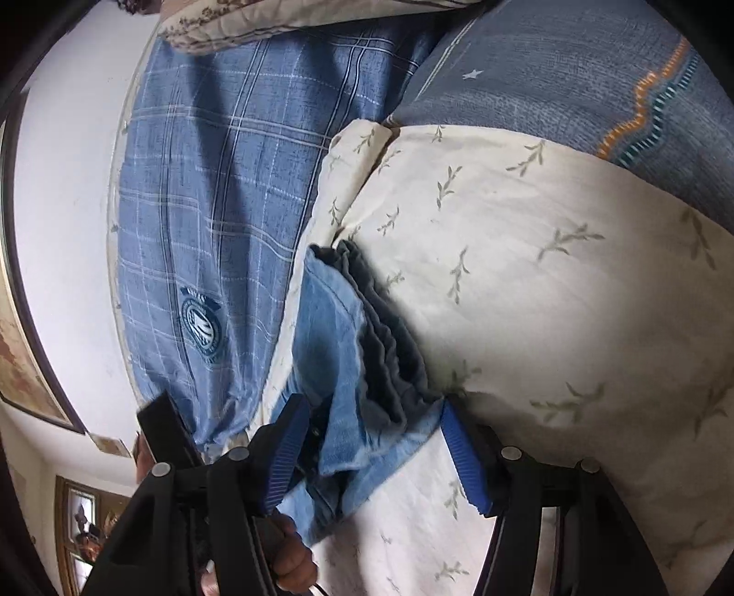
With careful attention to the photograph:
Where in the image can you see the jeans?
(348, 348)

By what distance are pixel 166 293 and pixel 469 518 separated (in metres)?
0.597

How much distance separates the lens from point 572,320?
0.075 m

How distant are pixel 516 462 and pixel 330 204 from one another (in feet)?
0.758

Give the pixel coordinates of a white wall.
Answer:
(63, 183)

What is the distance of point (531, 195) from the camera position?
9.1 centimetres

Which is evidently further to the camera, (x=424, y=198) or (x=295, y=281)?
(x=295, y=281)

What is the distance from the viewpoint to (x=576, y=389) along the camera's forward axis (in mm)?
70

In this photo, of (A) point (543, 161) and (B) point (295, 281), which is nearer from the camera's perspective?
(A) point (543, 161)

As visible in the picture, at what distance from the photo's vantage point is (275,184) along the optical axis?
0.325 meters

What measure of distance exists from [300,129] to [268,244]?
0.166 m

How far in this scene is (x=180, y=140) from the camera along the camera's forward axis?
287 millimetres

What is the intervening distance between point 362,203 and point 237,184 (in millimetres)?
242

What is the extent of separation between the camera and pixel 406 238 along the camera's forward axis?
0.160m

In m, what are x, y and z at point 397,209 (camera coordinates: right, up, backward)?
(0.016, 0.073, -0.171)

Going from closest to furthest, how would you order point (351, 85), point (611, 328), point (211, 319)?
point (611, 328), point (351, 85), point (211, 319)

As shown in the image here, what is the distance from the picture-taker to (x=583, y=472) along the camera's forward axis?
0.058 m

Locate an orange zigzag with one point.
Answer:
[641, 101]

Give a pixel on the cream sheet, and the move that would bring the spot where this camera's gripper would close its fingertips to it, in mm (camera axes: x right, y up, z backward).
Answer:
(527,256), offset (57, 61, 37)

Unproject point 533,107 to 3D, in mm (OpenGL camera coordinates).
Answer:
(71, 94, -81)

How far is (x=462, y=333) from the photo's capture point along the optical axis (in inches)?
4.57
